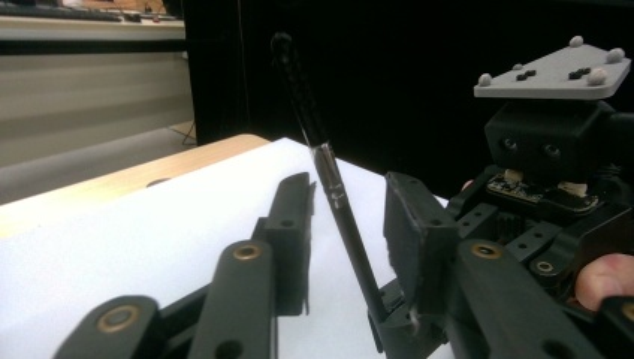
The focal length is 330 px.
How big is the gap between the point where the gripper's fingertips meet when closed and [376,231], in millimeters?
304

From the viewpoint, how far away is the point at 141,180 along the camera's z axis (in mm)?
476

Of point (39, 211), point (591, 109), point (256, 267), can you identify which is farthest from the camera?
point (39, 211)

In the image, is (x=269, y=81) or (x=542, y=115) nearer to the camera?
(x=542, y=115)

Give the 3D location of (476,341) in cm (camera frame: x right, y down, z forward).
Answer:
(3.2, 3.3, 6.5)

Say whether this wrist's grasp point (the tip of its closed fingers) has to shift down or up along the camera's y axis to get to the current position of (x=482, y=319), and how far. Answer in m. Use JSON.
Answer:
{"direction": "down", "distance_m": 0.017}

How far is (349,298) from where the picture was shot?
0.307m

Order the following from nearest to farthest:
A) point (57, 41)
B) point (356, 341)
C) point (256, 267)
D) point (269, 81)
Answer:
1. point (256, 267)
2. point (356, 341)
3. point (57, 41)
4. point (269, 81)

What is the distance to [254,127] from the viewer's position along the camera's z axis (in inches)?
61.14

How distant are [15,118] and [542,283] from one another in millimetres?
1578

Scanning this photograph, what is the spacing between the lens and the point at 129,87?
1465 mm

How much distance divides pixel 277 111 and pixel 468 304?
4.625ft

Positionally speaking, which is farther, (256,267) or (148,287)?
(148,287)

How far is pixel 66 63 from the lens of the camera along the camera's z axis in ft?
4.018

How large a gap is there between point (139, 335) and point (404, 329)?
0.093 meters

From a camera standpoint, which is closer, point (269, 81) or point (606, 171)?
point (606, 171)

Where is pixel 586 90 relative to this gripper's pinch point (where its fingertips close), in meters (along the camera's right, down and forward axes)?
(0.090, -0.041, 0.006)

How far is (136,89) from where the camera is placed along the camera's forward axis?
4.900ft

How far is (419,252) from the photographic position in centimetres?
7.6

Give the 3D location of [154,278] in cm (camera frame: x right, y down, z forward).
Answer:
(-15.0, 9.2, 29.7)

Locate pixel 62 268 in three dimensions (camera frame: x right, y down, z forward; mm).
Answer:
(-233, 81, 293)

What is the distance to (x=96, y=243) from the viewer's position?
326mm

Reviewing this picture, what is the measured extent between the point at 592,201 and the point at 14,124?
1.592m

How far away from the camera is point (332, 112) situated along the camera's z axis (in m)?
1.260

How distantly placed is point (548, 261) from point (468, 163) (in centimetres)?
97.1

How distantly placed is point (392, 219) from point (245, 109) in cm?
150.1

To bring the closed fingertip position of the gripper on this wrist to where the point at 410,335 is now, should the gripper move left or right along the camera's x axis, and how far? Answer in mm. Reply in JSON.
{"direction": "right", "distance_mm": 24}
